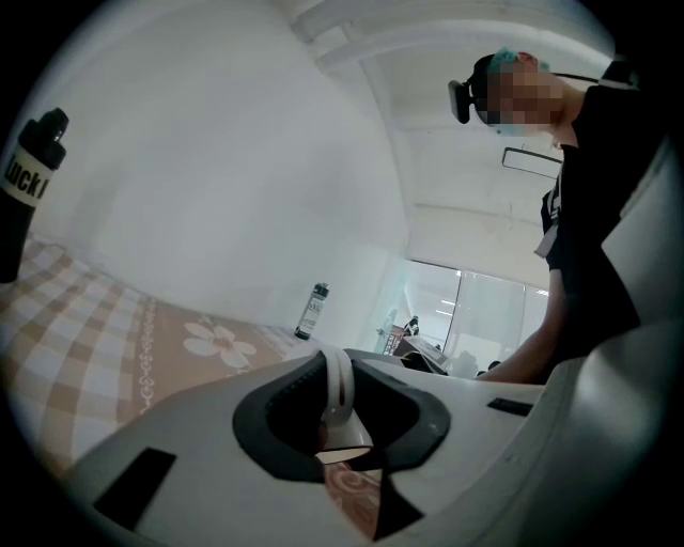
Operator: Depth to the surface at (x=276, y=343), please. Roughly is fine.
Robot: 0.5 m
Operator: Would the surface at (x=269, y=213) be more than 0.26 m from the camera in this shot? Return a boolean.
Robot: true
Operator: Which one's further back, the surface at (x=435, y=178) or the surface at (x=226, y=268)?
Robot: the surface at (x=435, y=178)
